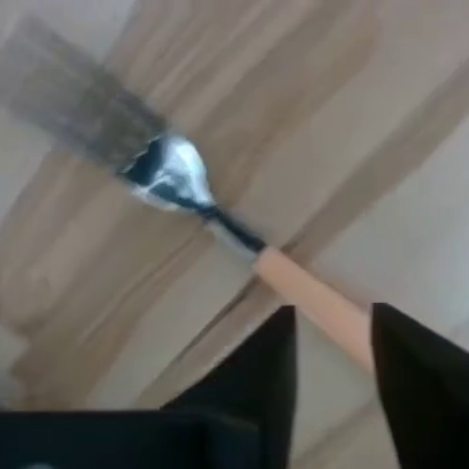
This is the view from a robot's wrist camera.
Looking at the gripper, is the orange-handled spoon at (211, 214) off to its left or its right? Going by the photo, left.
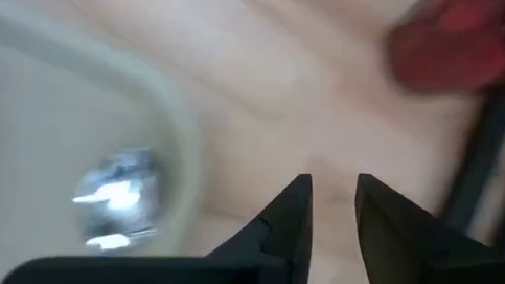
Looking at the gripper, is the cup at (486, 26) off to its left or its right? Going by the photo, right.
